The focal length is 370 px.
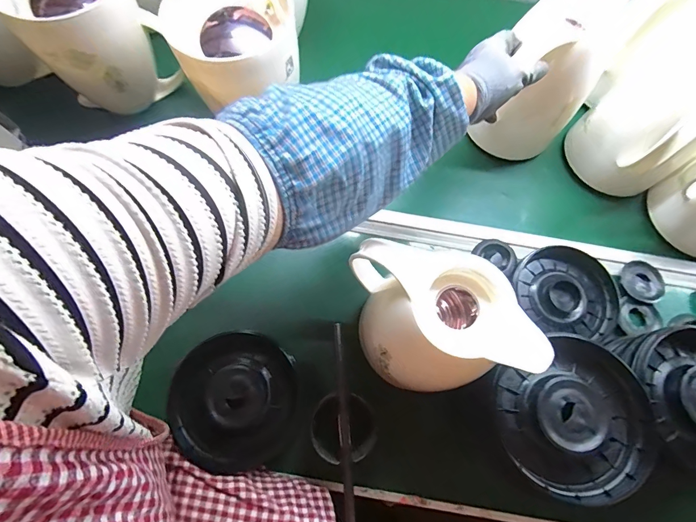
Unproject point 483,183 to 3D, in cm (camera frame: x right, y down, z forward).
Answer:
(22.2, -12.7, 59.6)

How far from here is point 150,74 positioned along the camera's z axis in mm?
539

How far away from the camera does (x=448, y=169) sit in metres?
0.603

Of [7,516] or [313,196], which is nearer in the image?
[7,516]

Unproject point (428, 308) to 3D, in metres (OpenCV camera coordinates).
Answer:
(0.069, 0.041, 0.315)

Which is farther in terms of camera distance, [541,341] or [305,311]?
[305,311]

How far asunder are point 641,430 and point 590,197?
0.385 m

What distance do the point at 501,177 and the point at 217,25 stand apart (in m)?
0.457

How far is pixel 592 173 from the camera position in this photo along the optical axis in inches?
21.80

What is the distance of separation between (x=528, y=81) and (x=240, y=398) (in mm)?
474

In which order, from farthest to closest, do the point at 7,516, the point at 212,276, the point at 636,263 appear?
the point at 636,263 → the point at 212,276 → the point at 7,516

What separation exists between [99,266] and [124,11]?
1.488 ft

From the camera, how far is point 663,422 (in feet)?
1.169

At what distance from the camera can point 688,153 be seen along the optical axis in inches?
19.20

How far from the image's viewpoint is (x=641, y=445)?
32.5cm

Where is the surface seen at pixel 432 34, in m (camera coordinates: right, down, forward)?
(0.173, -0.464, 0.746)

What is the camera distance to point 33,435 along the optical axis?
0.467 ft

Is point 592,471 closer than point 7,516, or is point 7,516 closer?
point 7,516

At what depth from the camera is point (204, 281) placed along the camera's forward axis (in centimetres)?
21.8

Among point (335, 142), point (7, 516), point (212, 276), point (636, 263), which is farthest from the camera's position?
point (636, 263)

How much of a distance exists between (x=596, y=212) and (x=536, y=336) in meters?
0.403

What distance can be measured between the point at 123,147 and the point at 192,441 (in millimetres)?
326

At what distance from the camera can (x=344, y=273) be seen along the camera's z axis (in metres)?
0.520
